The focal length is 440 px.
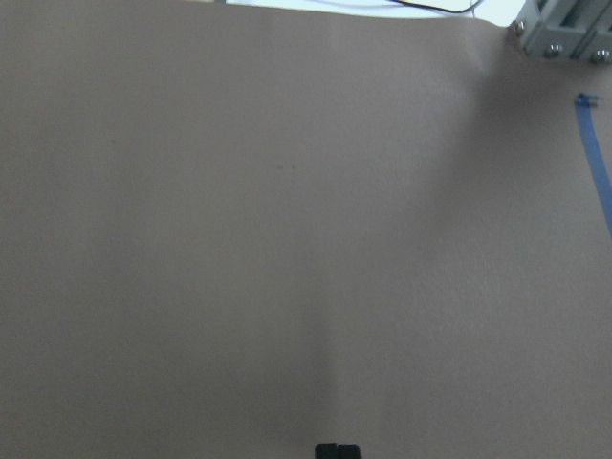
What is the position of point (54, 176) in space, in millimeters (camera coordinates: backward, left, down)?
(-229, 130, -29)

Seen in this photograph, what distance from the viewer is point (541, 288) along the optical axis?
22.5 cm

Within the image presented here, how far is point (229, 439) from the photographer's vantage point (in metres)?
0.18

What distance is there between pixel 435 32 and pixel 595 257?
17.5cm

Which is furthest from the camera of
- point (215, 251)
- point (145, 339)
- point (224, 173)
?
point (224, 173)

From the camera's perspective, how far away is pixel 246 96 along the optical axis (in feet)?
0.86

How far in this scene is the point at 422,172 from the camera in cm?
25.1

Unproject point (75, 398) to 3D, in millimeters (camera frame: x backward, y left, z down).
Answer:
(-185, 96, 69)

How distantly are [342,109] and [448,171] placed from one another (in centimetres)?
7.2

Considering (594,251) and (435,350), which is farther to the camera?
(594,251)

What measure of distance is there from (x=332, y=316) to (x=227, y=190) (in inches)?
3.36

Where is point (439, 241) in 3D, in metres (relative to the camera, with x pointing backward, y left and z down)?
(-0.232, -0.069, 0.005)

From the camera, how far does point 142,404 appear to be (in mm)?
186

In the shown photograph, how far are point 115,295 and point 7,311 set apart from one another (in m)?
0.05

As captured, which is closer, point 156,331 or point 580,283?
point 156,331

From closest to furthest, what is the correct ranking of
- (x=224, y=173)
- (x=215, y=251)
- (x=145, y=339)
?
(x=145, y=339)
(x=215, y=251)
(x=224, y=173)

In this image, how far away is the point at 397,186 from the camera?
24.5cm

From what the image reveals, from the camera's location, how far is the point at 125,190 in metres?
0.23

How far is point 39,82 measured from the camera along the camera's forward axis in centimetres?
25.5

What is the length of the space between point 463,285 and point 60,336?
0.621 feet

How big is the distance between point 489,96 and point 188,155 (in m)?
0.19

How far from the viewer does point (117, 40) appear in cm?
27.4
